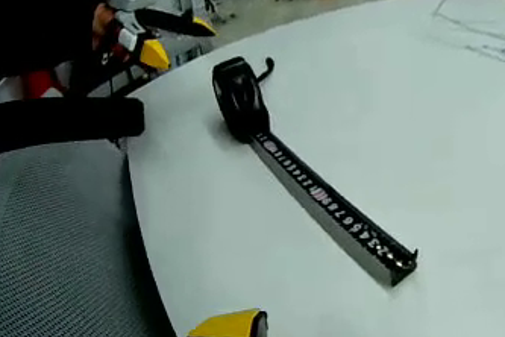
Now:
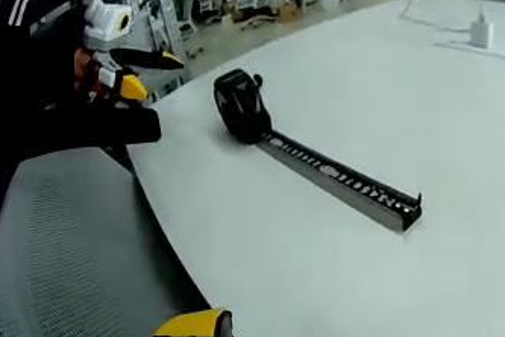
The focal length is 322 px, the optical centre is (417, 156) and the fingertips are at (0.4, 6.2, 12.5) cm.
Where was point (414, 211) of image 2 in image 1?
[407, 267]
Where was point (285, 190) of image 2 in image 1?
[273, 207]
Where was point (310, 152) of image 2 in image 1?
[302, 167]
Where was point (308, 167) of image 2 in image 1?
[298, 186]
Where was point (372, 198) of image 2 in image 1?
[362, 240]
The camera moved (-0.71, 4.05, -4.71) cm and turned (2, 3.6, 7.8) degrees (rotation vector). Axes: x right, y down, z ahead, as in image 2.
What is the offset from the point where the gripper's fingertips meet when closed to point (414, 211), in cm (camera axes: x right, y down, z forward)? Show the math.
Same point in image 1: (407, 267)
Lens distortion: small
Corrected for the turn = (407, 267) rotated by (-2, -3.6, -7.8) degrees = (403, 282)
Parallax in y = 282 - 211 = 71 px
Pixels from centre = 282 - 156 = 126 px
Depth = (focal length × move down - pixels from centre × move ahead) / parallax = (322 × 4.05 - 126 × (-4.71)) / 71 = (1304.1 - (-593.46)) / 71 = 1897.56 / 71 = 26.7 cm
Right of the camera = (x - centre x) × depth / focal length = (414 - 417) × 26.7 / 322 = -0.2 cm
Down from the camera = (y - centre y) × depth / focal length = (211 - 156) × 26.7 / 322 = 4.6 cm
From the fingertips = (right, down, depth) - fingertips = (-0.2, 4.6, 26.7) - (0.4, 6.2, 12.5) = (-0.6, -1.6, 14.2) cm
Between the fingers? no
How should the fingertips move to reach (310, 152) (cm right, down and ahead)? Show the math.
Same point in image 1: (302, 167)
Lens distortion: small
Corrected for the turn = (302, 167) rotated by (-2, -3.6, -7.8) degrees = (282, 196)
Parallax in y = 196 - 152 = 44 px
Pixels from centre = 196 - 156 = 40 px
Depth = (focal length × move down - pixels from centre × move ahead) / parallax = (322 × 4.05 - 40 × (-4.71)) / 44 = (1304.1 - (-188.4)) / 44 = 1492.5 / 44 = 33.9 cm
Right of the camera ≈ -11.7 cm
Down from the camera ≈ -0.5 cm
From the fingertips = (right, down, depth) - fingertips = (-11.7, -0.5, 33.9) - (0.4, 6.2, 12.5) = (-12.1, -6.7, 21.4) cm
Between the fingers? no
